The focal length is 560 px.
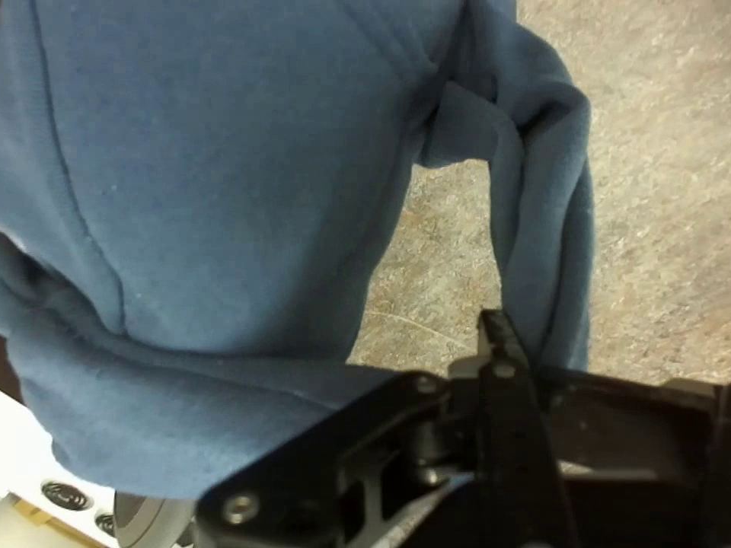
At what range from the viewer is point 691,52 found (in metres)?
0.975

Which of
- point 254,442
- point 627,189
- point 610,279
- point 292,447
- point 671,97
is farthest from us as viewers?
point 610,279

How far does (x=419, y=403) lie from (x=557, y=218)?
0.071 m

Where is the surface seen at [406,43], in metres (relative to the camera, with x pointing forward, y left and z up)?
(0.166, -0.012, 0.069)

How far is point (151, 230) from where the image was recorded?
0.166 meters

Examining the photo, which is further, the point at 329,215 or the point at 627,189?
the point at 627,189

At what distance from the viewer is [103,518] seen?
1.317 m

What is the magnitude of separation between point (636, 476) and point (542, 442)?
0.015 m

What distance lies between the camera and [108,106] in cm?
15.8

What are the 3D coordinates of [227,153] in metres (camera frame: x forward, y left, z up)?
(0.165, 0.040, 0.035)

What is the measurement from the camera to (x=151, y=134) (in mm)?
161

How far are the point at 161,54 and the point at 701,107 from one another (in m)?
1.139

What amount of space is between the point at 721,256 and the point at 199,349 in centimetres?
131.7

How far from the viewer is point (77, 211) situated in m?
0.165

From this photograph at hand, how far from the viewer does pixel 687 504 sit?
0.078 metres

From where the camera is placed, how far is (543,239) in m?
0.153

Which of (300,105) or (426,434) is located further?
(300,105)

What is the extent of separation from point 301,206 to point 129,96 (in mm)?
56

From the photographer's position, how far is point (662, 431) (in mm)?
96

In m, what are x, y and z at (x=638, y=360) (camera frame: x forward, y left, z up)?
(1.387, -0.696, -0.221)

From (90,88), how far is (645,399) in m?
0.160

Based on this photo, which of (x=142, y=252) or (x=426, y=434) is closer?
(x=426, y=434)

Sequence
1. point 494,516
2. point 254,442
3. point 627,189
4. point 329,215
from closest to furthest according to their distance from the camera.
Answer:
point 494,516 < point 254,442 < point 329,215 < point 627,189
